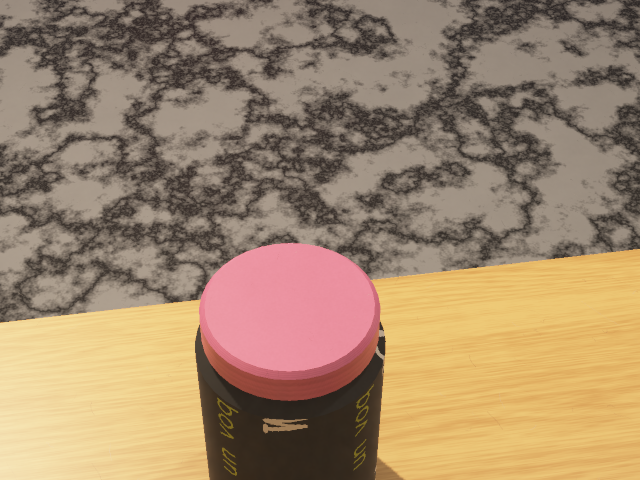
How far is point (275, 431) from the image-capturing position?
1.225ft

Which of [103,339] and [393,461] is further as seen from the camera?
[103,339]

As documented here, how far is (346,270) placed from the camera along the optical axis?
389 millimetres

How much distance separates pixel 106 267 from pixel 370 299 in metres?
1.04

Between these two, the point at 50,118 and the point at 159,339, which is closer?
the point at 159,339

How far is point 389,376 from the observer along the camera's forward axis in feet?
1.62

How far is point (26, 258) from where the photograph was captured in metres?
1.39

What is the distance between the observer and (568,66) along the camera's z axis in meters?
1.68

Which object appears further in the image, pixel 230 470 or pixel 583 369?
pixel 583 369

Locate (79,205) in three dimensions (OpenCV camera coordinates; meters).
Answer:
(-0.314, -0.045, 1.454)

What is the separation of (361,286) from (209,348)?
0.185 feet

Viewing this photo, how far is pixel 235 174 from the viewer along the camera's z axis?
1499 millimetres

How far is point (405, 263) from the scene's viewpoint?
4.544 feet

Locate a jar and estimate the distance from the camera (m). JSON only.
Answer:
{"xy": [290, 366], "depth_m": 0.359}

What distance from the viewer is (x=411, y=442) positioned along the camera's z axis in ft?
1.54

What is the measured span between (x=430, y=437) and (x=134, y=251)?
0.97 m

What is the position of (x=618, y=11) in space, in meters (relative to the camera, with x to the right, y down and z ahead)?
(0.477, -0.365, 1.780)

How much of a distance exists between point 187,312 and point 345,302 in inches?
6.22
